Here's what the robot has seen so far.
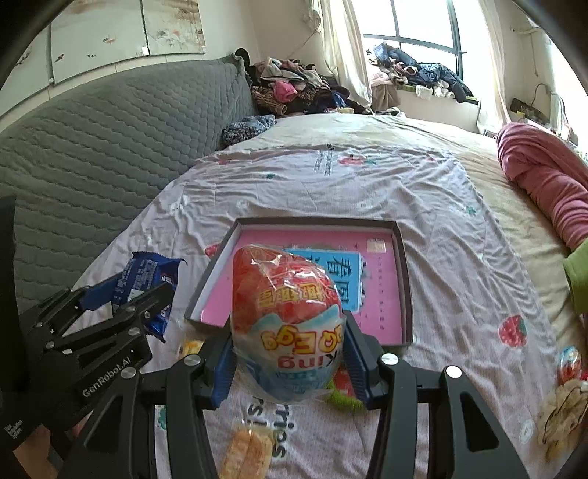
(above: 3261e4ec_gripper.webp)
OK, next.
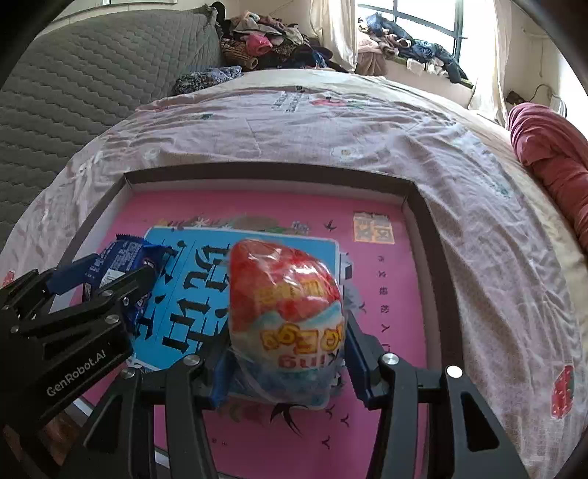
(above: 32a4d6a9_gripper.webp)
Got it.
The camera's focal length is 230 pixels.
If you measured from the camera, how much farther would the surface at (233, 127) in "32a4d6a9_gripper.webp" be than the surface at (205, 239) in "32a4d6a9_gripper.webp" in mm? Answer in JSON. {"value_mm": 121}
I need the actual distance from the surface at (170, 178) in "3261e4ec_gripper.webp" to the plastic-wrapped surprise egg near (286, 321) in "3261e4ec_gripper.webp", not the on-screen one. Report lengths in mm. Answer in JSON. {"value_mm": 937}
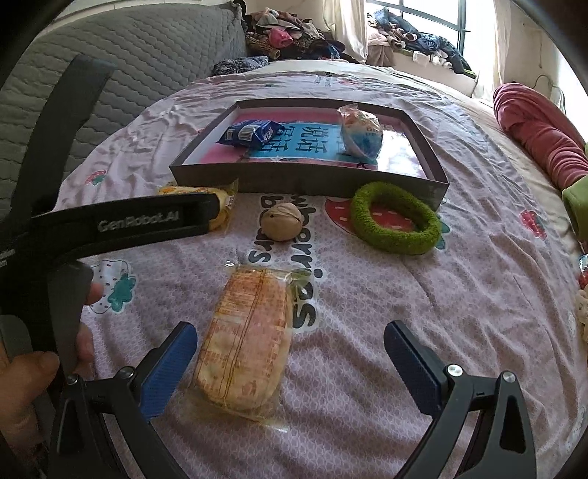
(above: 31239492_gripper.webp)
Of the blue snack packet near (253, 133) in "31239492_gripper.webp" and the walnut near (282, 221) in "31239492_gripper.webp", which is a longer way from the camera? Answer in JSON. {"value": "blue snack packet"}
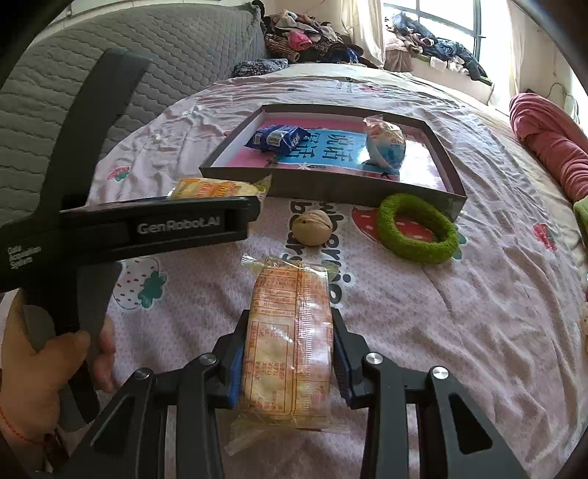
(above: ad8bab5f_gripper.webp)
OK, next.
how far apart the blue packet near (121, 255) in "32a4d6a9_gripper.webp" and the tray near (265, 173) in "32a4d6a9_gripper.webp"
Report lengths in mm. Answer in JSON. {"value_mm": 139}
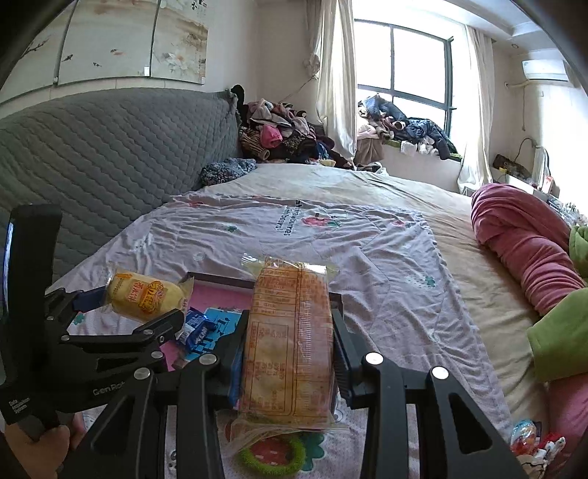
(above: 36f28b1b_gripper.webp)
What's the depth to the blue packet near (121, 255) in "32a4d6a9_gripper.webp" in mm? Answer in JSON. {"value_mm": 139}
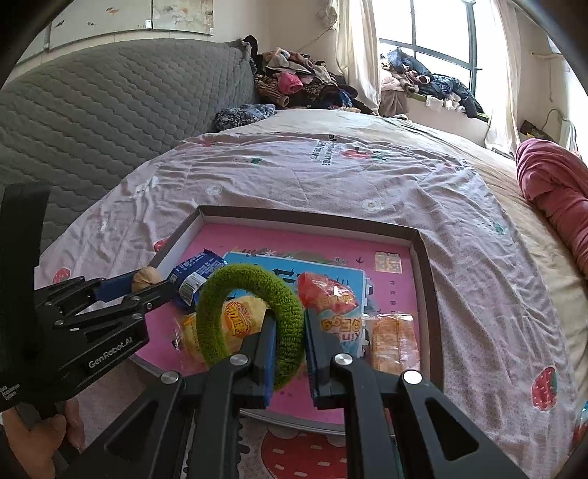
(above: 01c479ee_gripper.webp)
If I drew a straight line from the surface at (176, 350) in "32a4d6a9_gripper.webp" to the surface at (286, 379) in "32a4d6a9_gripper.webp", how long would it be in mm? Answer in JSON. {"value_mm": 80}
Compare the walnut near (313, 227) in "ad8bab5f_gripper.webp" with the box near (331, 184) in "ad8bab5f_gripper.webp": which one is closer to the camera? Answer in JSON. {"value": "walnut"}
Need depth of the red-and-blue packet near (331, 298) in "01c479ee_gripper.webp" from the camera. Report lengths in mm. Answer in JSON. {"value_mm": 161}
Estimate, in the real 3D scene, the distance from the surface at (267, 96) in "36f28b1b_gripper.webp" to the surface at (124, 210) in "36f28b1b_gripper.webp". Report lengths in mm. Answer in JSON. {"value_mm": 2192}
